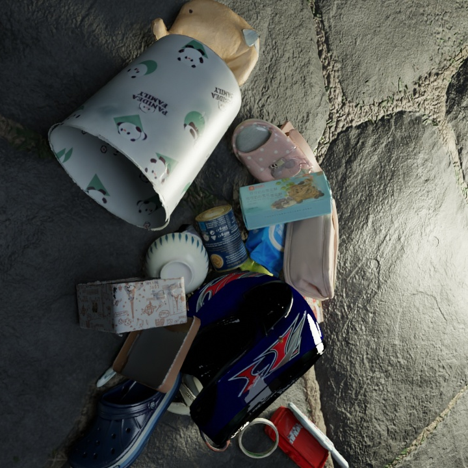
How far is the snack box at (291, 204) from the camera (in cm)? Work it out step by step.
Endpoints: (241, 210), (331, 192)
Real size ≈ 17.9 cm
Size in the image = √((331 − 241)² + (210 − 192)²) = 92 px
Focal length ≈ 600 px
Distance = focal length × real size / size in the image = 600 × 17.9 / 92 = 116.7 cm
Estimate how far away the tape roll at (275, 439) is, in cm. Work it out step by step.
Endpoints: (237, 438), (279, 438)
Real size ≈ 8.9 cm
Size in the image = 279 − 237 = 42 px
Distance = focal length × real size / size in the image = 600 × 8.9 / 42 = 127.1 cm
